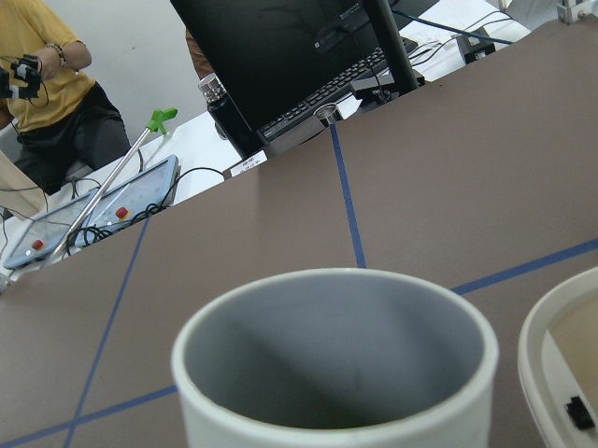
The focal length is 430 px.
Query: Please tell me the depth of point [188, 354] as seen from the camera. (in centimetres) Digits only.
Result: 12.1
Query: Let me know the depth of point [60, 213]. (in centimetres) Digits only.
Result: 134.6
Query: dist point [498, 138] to point [293, 123]? (in centimetres) Digits only.
Result: 57.9
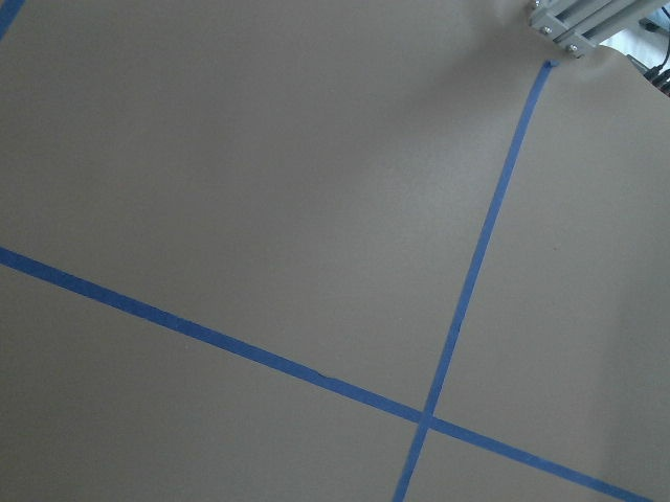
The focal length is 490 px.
Query: Please tell me the depth of point [621, 103] as seen from the camera. (in centimetres) Digits only.
Result: 49.0
Query: Let me know the depth of point [504, 29]. (in centimetres) Digits only.
Result: 45.2
Query: dist point [621, 103] to point [107, 335]? (in centimetres) Digits only.
Result: 51.5
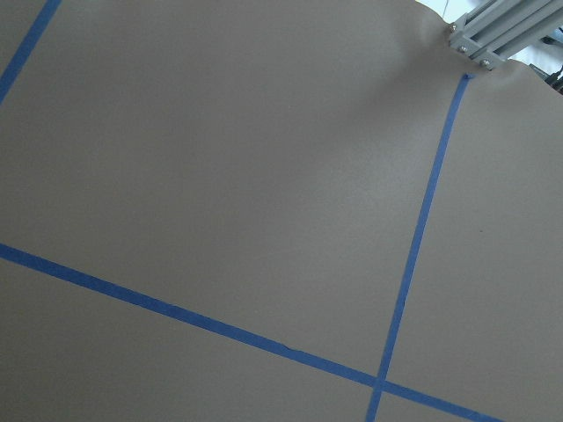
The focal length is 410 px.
Query: Please tell me the depth of point [206, 347] as seen from the camera. (in centimetres) Digits only.
Result: 34.6
Query: Let me know the depth of point [197, 85]. (in centimetres) Digits only.
Result: 37.6
Query: dist point [427, 262] to point [345, 336]? (in centimetres) Digits only.
Result: 11.8
